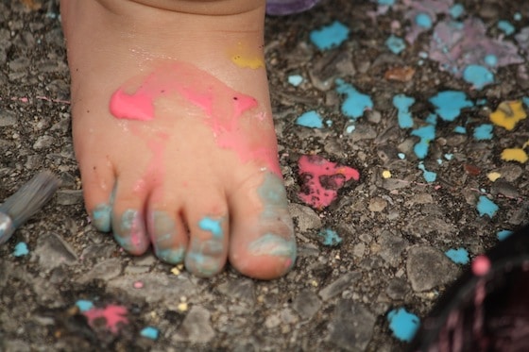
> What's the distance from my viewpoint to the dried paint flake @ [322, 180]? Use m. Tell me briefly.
The distance from the camera to the dried paint flake @ [322, 180] is 0.300 m.
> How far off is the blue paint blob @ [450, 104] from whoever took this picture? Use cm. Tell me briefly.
Along the camera's viewing axis, the blue paint blob @ [450, 104] is 32.5 cm out.
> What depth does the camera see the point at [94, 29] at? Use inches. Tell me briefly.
Measured from the camera, the point at [94, 29] is 11.9 in away.
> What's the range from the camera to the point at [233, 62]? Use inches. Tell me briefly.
From where the picture was taken, the point at [233, 62] is about 11.8 in away.
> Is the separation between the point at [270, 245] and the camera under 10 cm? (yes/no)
No
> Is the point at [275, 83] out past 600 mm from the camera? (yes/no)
No
